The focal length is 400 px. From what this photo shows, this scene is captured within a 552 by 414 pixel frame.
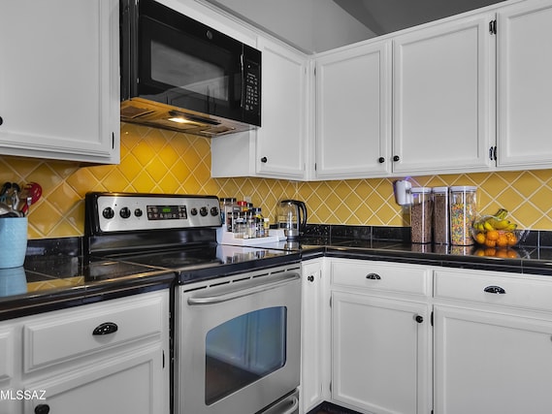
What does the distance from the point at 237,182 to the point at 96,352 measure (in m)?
1.51

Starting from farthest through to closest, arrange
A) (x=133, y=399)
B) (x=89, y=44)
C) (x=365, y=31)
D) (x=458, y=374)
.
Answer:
1. (x=365, y=31)
2. (x=458, y=374)
3. (x=89, y=44)
4. (x=133, y=399)

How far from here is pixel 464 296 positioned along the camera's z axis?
5.78 feet

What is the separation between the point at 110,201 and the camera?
5.85 ft

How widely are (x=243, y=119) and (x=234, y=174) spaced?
0.37 m

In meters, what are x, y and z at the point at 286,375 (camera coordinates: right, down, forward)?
(0.05, 0.78, 1.86)

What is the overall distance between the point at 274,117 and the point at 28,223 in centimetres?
137

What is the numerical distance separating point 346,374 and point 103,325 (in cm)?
141

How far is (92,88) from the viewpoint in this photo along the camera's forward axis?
1516 millimetres

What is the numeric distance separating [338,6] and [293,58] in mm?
968

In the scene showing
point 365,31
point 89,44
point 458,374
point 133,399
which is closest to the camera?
point 133,399

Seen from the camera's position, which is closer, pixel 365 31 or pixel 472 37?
pixel 472 37

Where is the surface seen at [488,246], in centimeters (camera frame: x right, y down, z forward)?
(112, 21, 213)

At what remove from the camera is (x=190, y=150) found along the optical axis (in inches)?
88.1

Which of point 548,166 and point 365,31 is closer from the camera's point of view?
point 548,166

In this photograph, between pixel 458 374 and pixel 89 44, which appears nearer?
pixel 89 44

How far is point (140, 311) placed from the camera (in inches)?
49.4

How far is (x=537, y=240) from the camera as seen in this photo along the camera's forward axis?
83.7 inches

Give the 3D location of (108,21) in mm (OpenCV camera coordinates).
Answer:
(-658, -726, 1568)

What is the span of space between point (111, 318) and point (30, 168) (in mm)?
831

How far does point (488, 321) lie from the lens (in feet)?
5.60

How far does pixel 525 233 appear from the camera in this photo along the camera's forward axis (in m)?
2.16

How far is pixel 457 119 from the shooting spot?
6.87 ft
